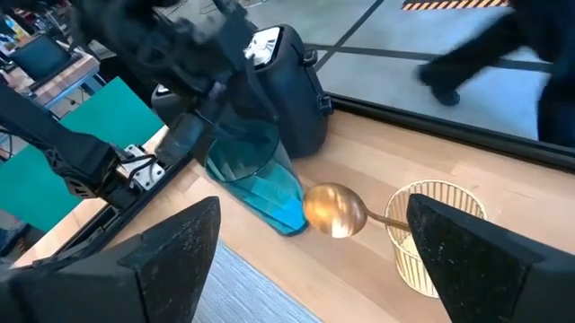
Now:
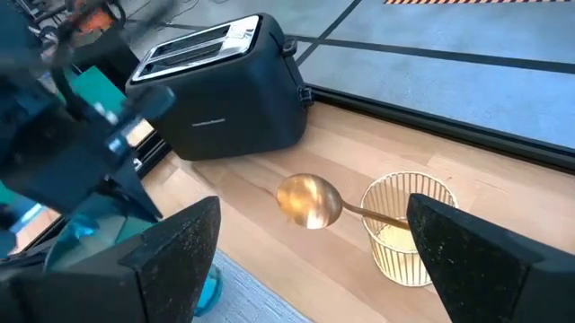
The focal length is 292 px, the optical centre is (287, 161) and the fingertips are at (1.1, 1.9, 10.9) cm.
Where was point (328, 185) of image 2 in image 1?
[353, 194]
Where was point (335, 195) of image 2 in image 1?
[359, 203]
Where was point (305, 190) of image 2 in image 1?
[329, 199]
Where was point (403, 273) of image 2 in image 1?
[427, 283]
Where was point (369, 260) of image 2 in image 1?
[393, 270]
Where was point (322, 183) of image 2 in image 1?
[347, 192]
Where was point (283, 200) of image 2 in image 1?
[308, 209]
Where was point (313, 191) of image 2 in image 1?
[337, 200]
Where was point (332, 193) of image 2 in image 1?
[357, 202]
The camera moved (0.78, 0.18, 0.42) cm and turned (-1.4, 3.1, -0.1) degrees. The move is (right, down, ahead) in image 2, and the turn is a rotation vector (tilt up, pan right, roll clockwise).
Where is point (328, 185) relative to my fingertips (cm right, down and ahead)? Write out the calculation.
Same point in image 1: (353, 194)
Lens distortion: small
With the camera's turn undone = (353, 194) rotated by (1.4, -3.1, 0.1) degrees = (336, 187)
Shift in x = 336 - 328 = 8 px, too small to triangulate
Depth ~ 24.4 cm
Right of the camera = (x - centre x) * depth / focal length = (328 - 287) * 24.4 / 292 = 3.4 cm
Down from the camera = (y - centre y) * depth / focal length = (185 - 161) * 24.4 / 292 = 2.0 cm
Offset = (right, down, depth) - fingertips = (3.4, 2.0, 24.4) - (1.1, 1.9, 10.9) = (2.3, 0.1, 13.5) cm
Would the fingertips close on that exact spot? no
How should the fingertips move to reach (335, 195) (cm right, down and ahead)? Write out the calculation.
Same point in image 1: (359, 203)
Lens distortion: small
With the camera's turn undone = (359, 203) rotated by (1.4, -3.1, 0.1) degrees = (342, 195)
Shift in x = 342 - 335 = 7 px, too small to triangulate
Depth ~ 24.1 cm
Right of the camera = (x - centre x) * depth / focal length = (335 - 287) * 24.1 / 292 = 4.0 cm
Down from the camera = (y - centre y) * depth / focal length = (195 - 161) * 24.1 / 292 = 2.8 cm
Offset = (right, down, depth) - fingertips = (4.0, 2.8, 24.1) - (1.1, 1.9, 10.9) = (2.9, 0.9, 13.2) cm
Would the fingertips close on that exact spot? no
